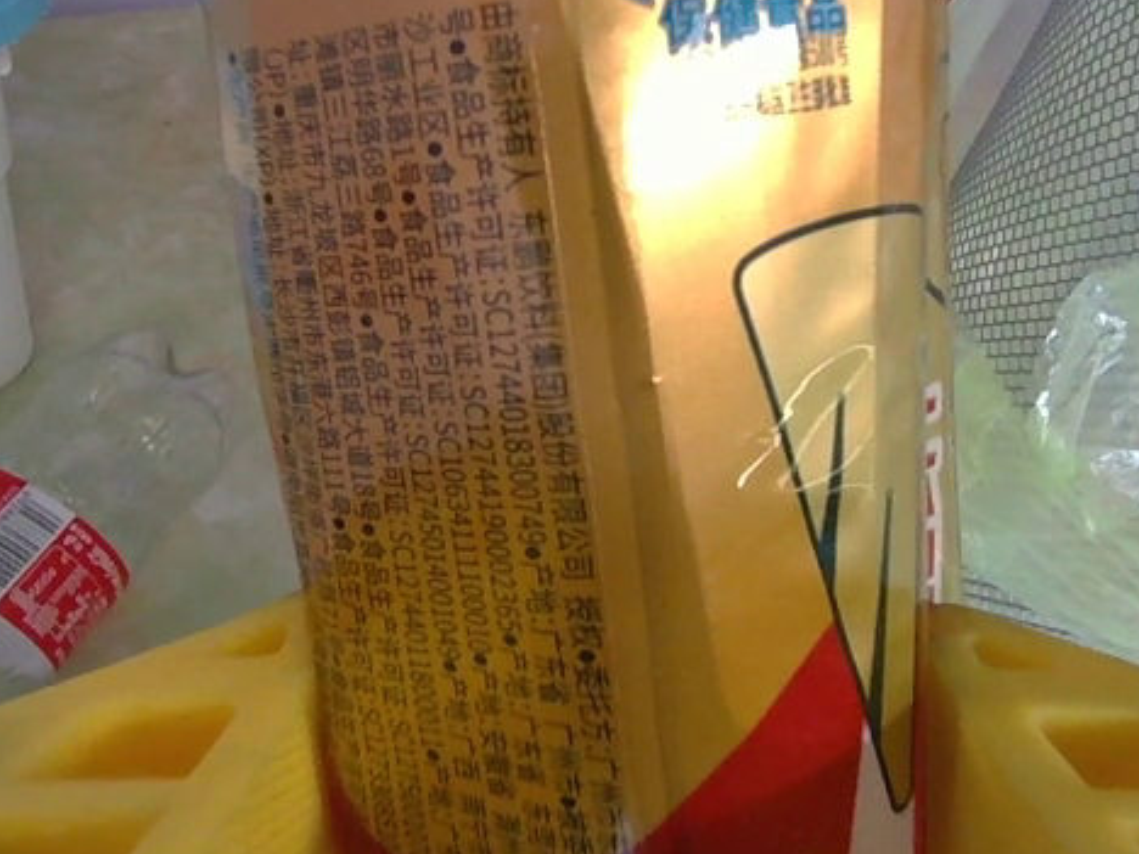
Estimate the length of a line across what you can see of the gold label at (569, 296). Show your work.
Real span ≈ 4.9 cm
Endpoints: (249, 296), (926, 296)
Span in the image = 926 − 249 = 677 px
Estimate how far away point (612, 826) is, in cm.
6.4
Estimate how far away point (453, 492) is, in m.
0.064
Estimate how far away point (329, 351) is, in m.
0.066
